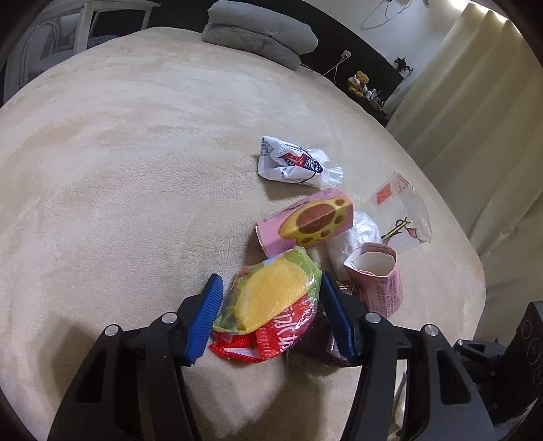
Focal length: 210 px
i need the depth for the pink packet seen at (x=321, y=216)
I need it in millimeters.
about 120 millimeters

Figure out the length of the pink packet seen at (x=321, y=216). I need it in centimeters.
about 6.1 centimeters

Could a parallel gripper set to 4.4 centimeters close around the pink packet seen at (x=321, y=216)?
yes

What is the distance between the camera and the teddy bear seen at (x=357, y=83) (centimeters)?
about 148.2 centimeters

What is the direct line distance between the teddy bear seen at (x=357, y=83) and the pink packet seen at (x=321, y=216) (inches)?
about 79.9 inches

